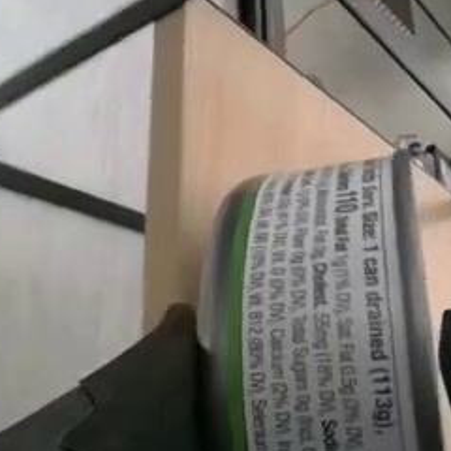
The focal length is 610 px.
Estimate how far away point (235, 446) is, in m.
0.089
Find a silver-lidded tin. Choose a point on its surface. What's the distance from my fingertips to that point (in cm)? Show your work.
Where the fingertips would meet: pixel (341, 334), depth ≈ 10.9 cm
Silver-lidded tin: pixel (324, 436), depth ≈ 8.5 cm
Forward = object depth - fingertip depth = 8.5 - 10.9 = -2.4 cm
Right of the fingertips ≈ -0.5 cm
Down from the fingertips ≈ 1.0 cm
Distance = √(forward² + right² + down²) = √((-2.4)² + (-0.5)² + 1.0²) = 2.6 cm
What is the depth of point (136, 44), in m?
0.369
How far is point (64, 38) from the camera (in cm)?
32.2
